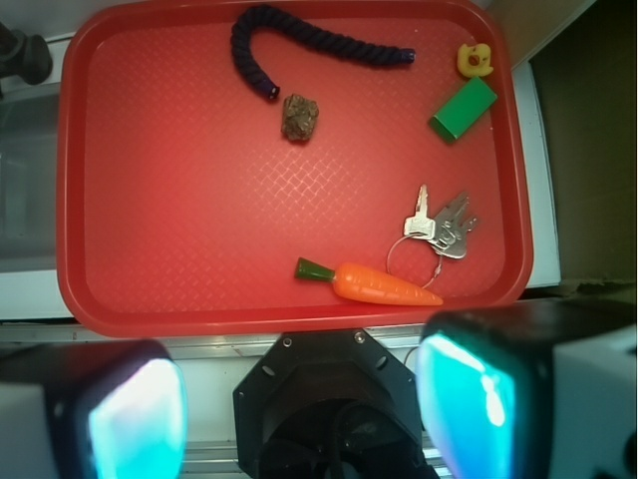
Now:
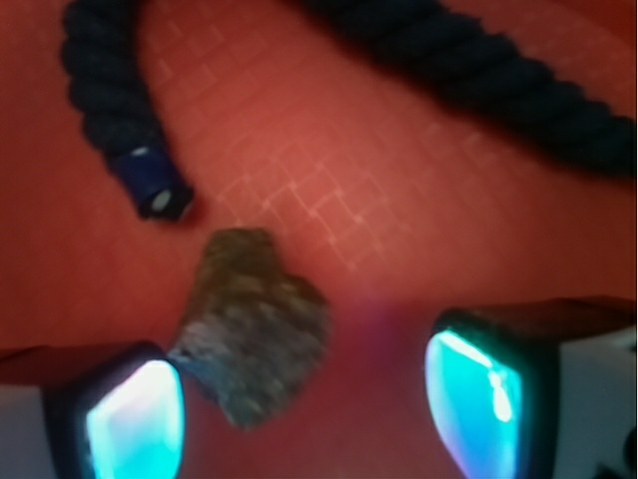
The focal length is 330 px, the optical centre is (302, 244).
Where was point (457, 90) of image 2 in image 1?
[340, 53]
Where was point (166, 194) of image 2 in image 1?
[274, 88]
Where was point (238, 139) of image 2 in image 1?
[284, 78]
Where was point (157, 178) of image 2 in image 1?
[271, 85]
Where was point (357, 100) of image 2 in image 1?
[315, 62]
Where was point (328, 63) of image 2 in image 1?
[304, 54]
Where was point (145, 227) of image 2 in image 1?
[263, 106]
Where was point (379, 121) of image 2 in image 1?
[322, 66]
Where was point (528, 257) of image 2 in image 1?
[374, 94]
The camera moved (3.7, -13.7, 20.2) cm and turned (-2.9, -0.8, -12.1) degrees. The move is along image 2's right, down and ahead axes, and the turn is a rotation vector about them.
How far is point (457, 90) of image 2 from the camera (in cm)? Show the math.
In image 1: (340, 53)
Lens distortion: small
With the camera's turn undone = (340, 53) rotated by (2.9, 0.8, 12.1) degrees = (388, 43)
Shift in x = 388 − 457 = -69 px
Pixels from centre = 388 − 302 = 86 px
Depth = (focal length × move right − pixels from centre × move ahead) / shift = (330 × 3.7 − 86 × 20.2) / (-69) = (1221 − 1737.2) / (-69) = -516.2 / (-69) = 7.5 cm
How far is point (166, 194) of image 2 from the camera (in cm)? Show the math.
In image 1: (274, 88)
Lens distortion: small
With the camera's turn undone = (274, 88) rotated by (2.9, 0.8, 12.1) degrees = (314, 65)
Shift in x = 314 − 166 = 148 px
Pixels from centre = 314 − 302 = 12 px
Depth = (focal length × move right − pixels from centre × move ahead) / shift = (330 × 3.7 − 12 × 20.2) / 148 = (1221 − 242.4) / 148 = 978.6 / 148 = 6.6 cm
